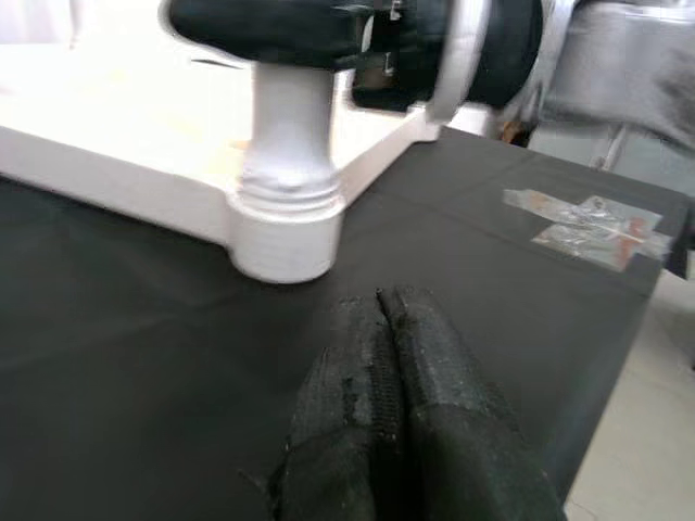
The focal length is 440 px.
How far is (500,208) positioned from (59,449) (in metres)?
0.366

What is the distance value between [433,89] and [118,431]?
0.179m

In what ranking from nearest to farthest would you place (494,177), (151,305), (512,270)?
1. (151,305)
2. (512,270)
3. (494,177)

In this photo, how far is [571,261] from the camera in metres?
0.333

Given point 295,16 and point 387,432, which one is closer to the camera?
point 387,432

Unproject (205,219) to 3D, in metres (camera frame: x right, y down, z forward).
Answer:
(-0.088, -0.024, 0.268)

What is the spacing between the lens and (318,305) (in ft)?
0.800

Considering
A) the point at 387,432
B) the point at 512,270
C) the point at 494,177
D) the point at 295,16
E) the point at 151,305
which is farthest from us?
the point at 494,177

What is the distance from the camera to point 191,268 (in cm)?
25.9

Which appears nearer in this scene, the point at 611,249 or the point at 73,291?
the point at 73,291

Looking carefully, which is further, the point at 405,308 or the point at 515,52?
the point at 515,52

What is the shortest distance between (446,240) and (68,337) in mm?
251

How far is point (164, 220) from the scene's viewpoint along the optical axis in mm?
281

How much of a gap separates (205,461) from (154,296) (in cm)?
10.8

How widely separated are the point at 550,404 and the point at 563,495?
44mm

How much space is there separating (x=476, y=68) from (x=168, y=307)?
185 mm

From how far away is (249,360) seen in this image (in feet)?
0.674

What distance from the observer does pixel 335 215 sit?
0.244 m

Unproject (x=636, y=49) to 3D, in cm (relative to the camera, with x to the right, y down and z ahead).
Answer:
(11.6, -8.5, 17.7)

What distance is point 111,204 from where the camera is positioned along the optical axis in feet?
0.955

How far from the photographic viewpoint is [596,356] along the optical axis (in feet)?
0.784

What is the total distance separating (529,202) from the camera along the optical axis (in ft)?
1.409

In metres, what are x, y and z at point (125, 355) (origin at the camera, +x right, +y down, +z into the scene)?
(-0.103, 0.044, 0.201)
